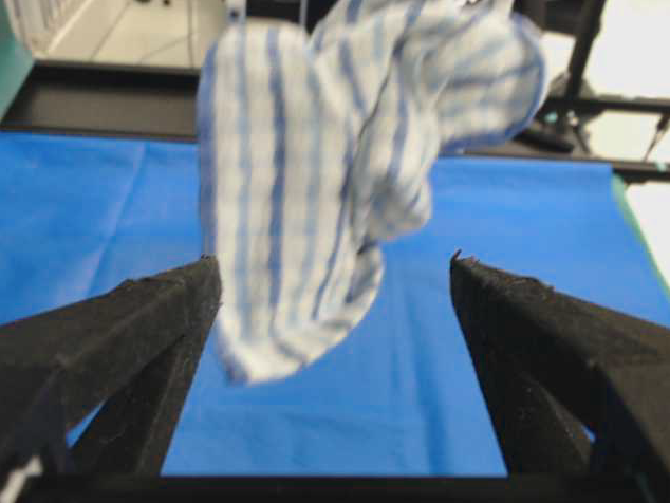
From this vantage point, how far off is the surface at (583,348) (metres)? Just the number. 0.100
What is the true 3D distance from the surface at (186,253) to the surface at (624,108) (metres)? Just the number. 0.638
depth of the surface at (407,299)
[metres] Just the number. 0.575
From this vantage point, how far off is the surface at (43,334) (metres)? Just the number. 0.104
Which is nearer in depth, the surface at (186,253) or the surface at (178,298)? surface at (178,298)
